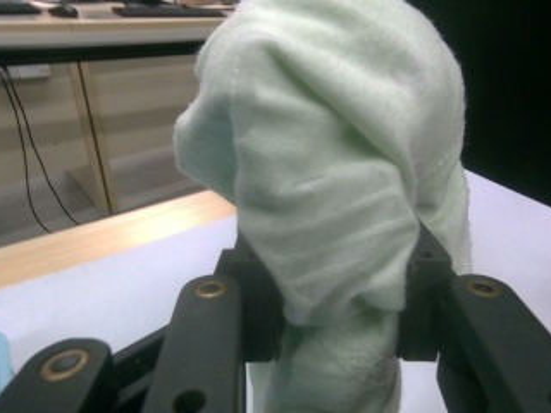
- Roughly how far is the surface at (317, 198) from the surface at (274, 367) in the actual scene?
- Around 43mm.
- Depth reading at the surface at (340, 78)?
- Around 68mm.
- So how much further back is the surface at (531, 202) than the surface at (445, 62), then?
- Around 467mm.
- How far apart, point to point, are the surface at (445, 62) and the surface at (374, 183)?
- Around 30mm.
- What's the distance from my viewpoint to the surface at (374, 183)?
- Around 71mm.
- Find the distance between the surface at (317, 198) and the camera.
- Around 71mm.
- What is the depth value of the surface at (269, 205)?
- Around 73mm.
